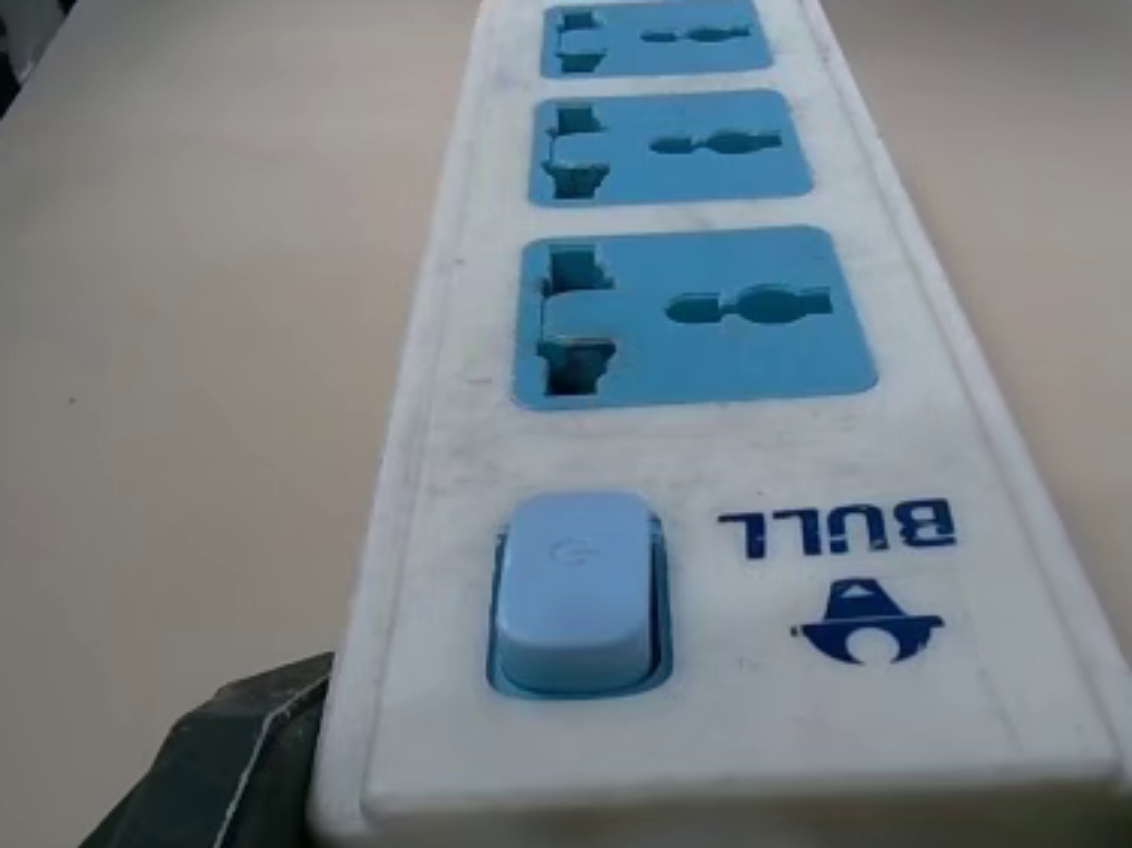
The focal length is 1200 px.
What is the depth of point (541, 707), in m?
0.075
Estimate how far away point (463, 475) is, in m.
0.092
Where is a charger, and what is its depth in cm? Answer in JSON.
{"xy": [741, 728], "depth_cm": 7.4}
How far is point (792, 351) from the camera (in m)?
0.104
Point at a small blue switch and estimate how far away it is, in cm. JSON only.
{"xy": [572, 623], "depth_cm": 7.6}
